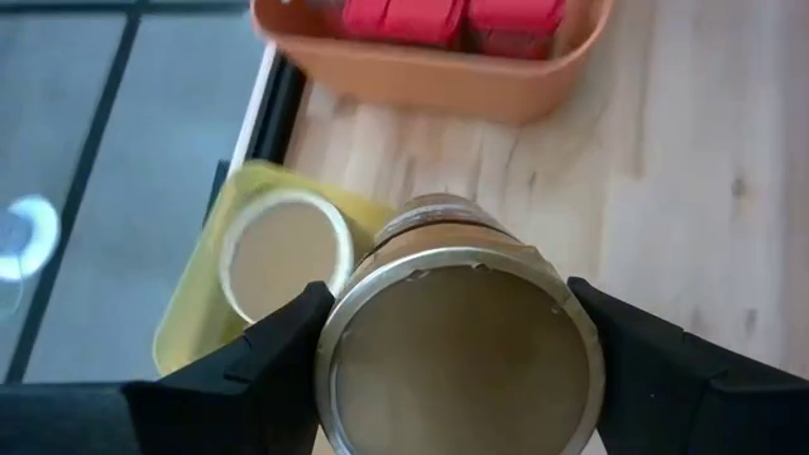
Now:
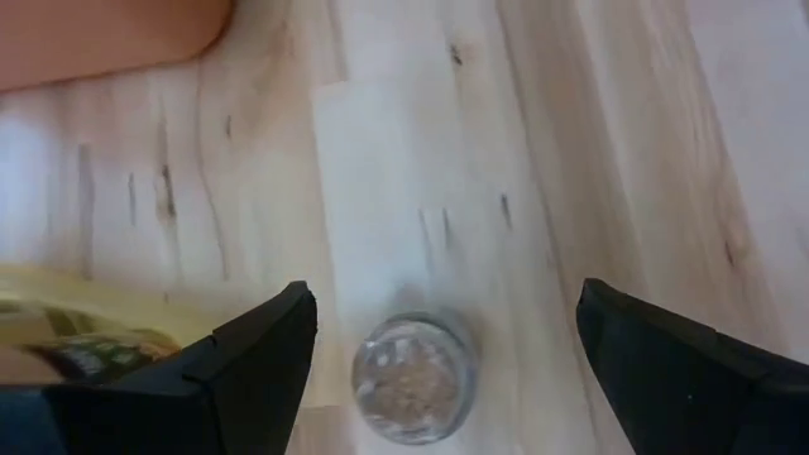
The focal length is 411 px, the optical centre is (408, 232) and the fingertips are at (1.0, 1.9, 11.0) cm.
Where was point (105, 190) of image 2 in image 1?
[422, 191]
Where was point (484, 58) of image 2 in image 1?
[762, 199]
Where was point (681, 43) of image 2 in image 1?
out of view
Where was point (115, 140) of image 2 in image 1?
[438, 161]
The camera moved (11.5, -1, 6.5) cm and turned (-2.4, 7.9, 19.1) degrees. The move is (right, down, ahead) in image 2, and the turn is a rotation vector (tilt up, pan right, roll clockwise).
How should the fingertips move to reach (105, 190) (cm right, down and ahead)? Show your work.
Same point in image 1: (422, 191)
Lens distortion: small
With the camera's turn undone = (422, 191) rotated by (2.4, -7.9, -19.1) degrees = (349, 181)
Disparity in x = 349 - 105 = 244 px
Pixels from centre = 349 - 408 = -59 px
Depth = (focal length * move right - pixels from centre * move ahead) / disparity = (411 * 11.5 - (-59) * 6.5) / 244 = (4726.5 - (-383.5)) / 244 = 5110 / 244 = 20.9 cm
Right of the camera ~ -15.6 cm
Down from the camera ~ -2.2 cm
Offset = (right, down, depth) - fingertips = (-15.6, -2.2, 20.9) - (1.0, 1.9, 11.0) = (-16.6, -4.1, 9.9) cm
Would closing now pinch that exact spot? no
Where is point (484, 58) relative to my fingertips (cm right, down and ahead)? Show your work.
Same point in image 1: (762, 199)
Lens distortion: small
With the camera's turn undone = (762, 199) rotated by (2.4, -7.9, -19.1) degrees = (648, 90)
Disparity in x = 648 - 484 = 164 px
Pixels from centre = 648 - 408 = 240 px
Depth = (focal length * move right - pixels from centre * move ahead) / disparity = (411 * 11.5 - 240 * 6.5) / 164 = (4726.5 - 1560) / 164 = 3166.5 / 164 = 19.3 cm
Right of the camera = (x - centre x) * depth / focal length = (484 - 408) * 19.3 / 411 = 3.6 cm
Down from the camera = (y - centre y) * depth / focal length = (58 - 232) * 19.3 / 411 = -8.2 cm
Offset = (right, down, depth) - fingertips = (3.6, -8.2, 19.3) - (1.0, 1.9, 11.0) = (2.6, -10.1, 8.3) cm
Would closing now pinch that exact spot? no
